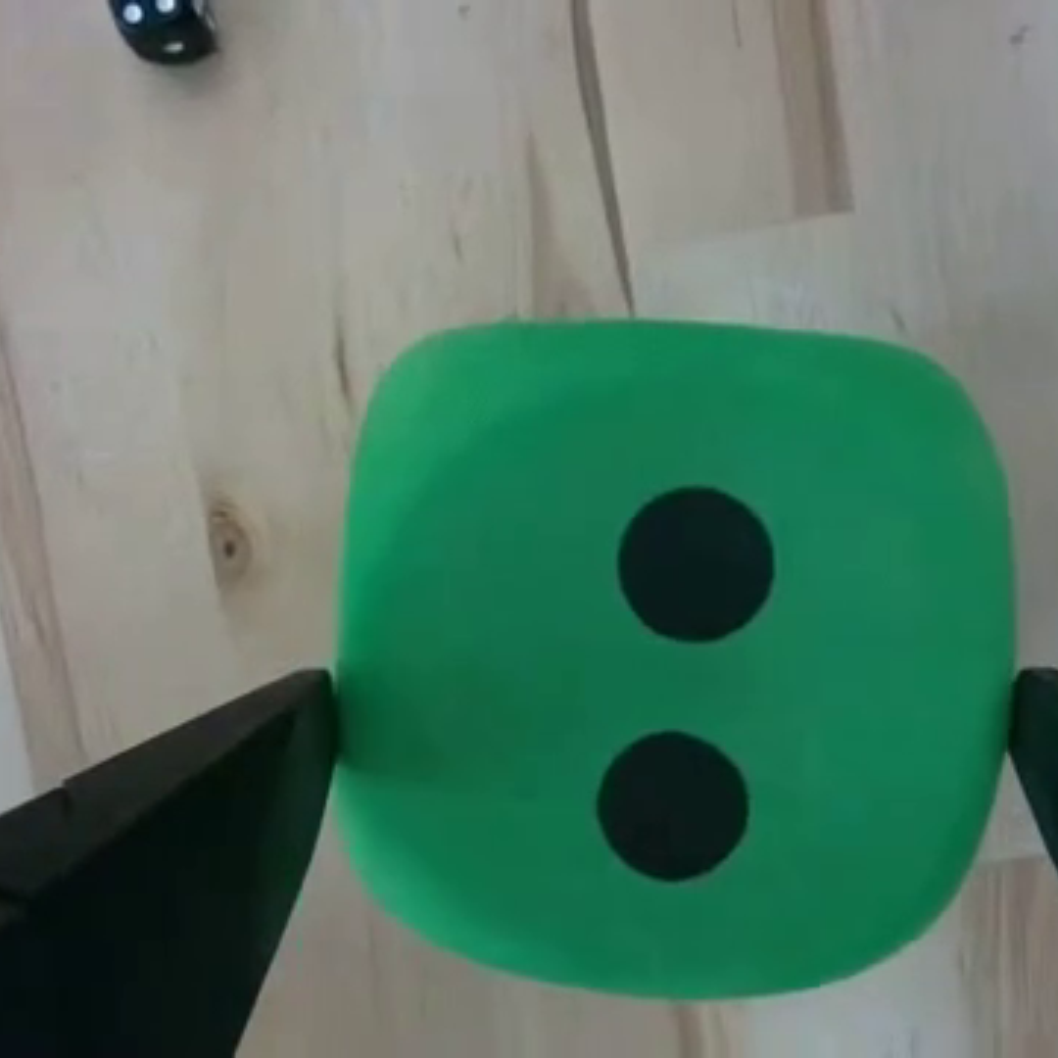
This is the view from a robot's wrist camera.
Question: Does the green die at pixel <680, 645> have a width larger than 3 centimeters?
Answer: Yes.

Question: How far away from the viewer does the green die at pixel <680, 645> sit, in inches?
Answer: About 4.0 inches.

